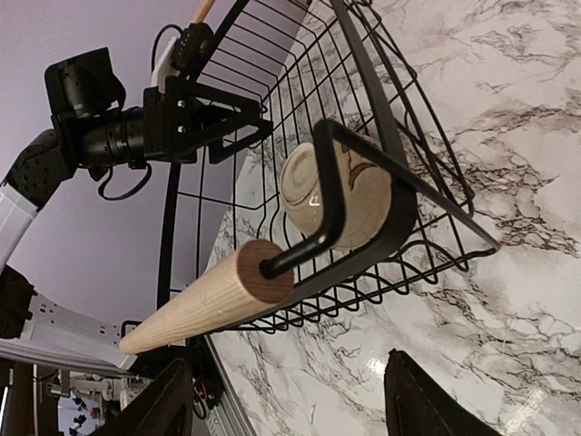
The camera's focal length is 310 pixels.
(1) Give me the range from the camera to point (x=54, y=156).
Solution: 25.2 centimeters
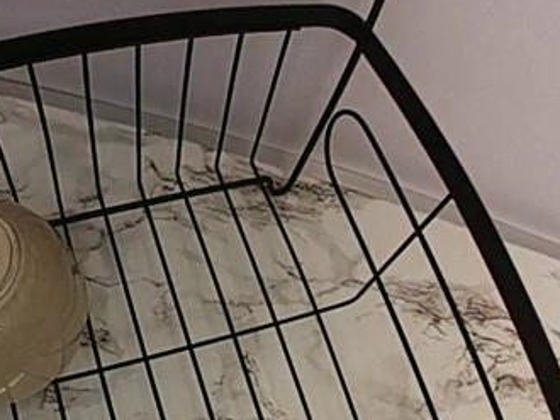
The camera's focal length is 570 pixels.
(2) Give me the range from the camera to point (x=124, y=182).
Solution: 38.7 centimeters
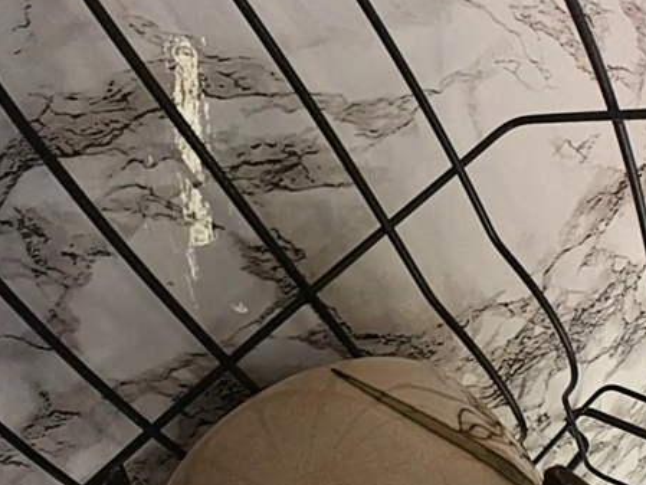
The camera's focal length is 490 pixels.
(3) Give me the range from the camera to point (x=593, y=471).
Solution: 24.9 centimeters
